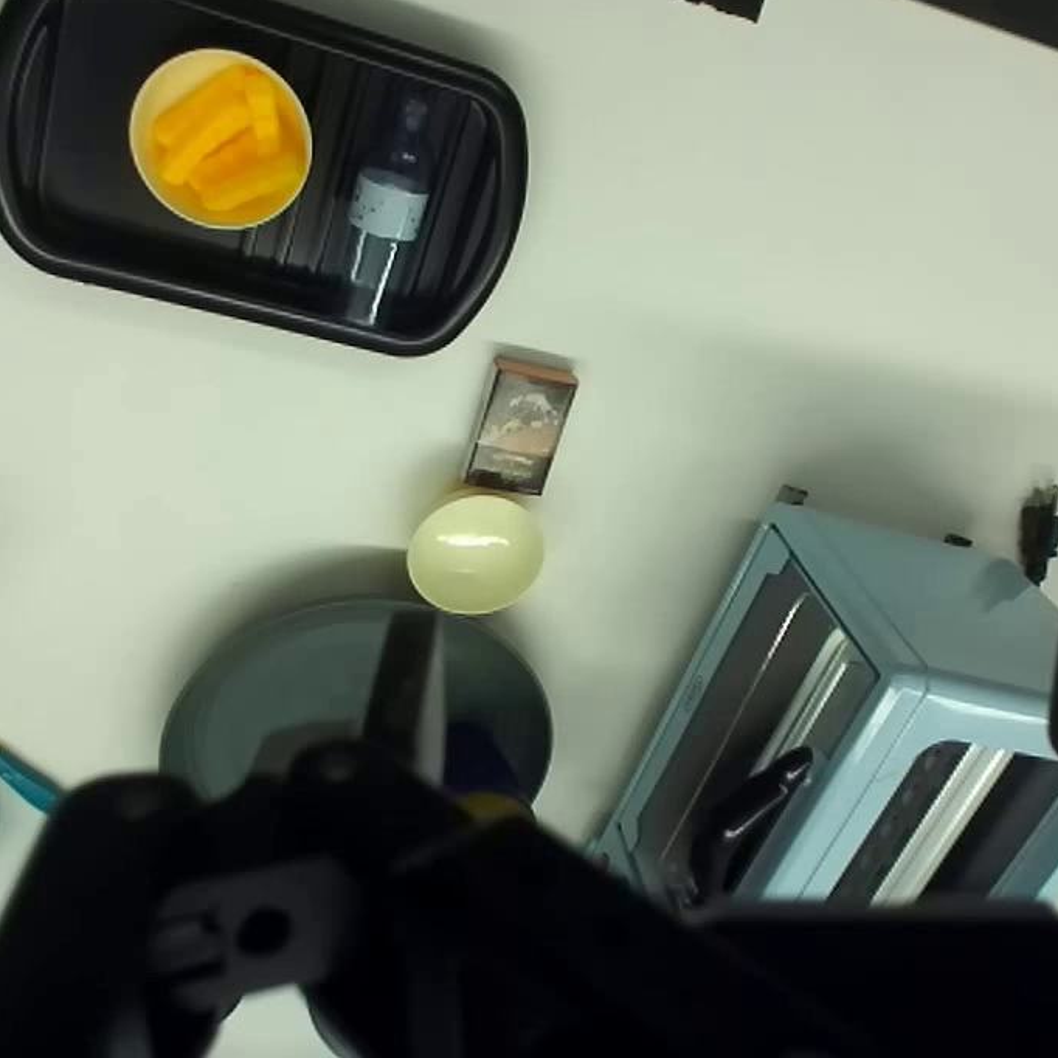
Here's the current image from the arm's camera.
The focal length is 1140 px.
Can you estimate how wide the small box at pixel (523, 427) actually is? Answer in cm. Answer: approximately 4.9 cm
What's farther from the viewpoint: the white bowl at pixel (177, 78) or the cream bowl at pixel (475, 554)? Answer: the cream bowl
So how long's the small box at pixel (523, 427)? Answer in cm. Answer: approximately 8.7 cm
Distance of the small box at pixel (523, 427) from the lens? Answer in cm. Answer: approximately 65.8 cm
